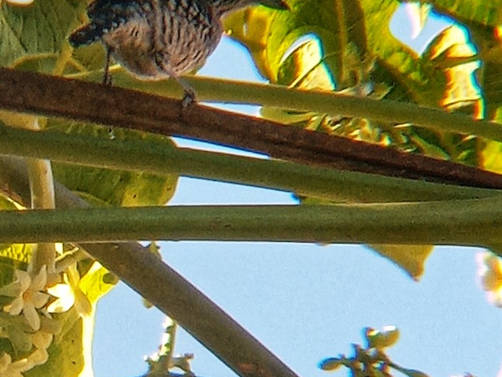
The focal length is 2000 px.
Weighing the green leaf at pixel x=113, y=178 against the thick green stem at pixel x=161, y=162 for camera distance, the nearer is the thick green stem.
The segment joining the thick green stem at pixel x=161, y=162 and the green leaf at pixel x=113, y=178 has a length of 0.292m.
